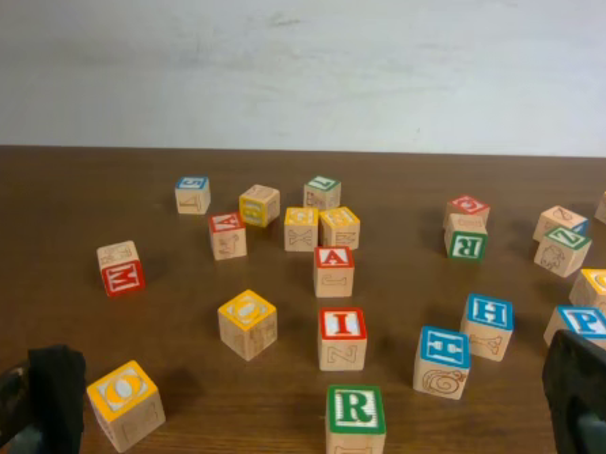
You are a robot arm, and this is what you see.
(1) To keep clear of the block seen at (124, 393), which way should the gripper head, right or left, from the camera's view? Format: JSON
Solution: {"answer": "right"}
(2) Sorting detections by x ascending, would the block seen at (124, 393) come after or before an object sitting exactly at the image centre? Format: JSON
Solution: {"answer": "before"}
(3) From the camera's view, if a tape measure were pulled out from the gripper to reach the cube seen at (443, 360), which way would it extend, left or right? Format: JSON
Solution: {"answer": "right"}
(4) Where would you grab the cube seen at (443, 360), its left or right side, to pull it out toward the nearest side edge of the image? Format: JSON
Solution: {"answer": "right"}
